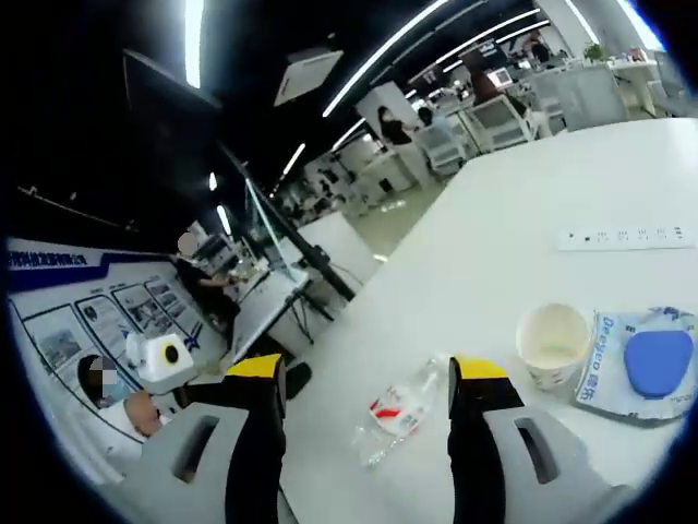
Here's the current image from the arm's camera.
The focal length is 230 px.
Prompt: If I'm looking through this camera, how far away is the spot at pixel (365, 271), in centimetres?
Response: 215.0 centimetres.

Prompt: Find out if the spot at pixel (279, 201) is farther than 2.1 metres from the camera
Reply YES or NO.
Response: YES.

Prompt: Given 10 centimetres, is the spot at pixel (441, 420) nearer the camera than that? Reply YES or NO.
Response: NO.

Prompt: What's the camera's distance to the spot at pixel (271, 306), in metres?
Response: 0.492 metres.

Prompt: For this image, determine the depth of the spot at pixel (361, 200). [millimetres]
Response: 4906 millimetres.

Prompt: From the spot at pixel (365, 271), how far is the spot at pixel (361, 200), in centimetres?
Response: 305.6 centimetres.

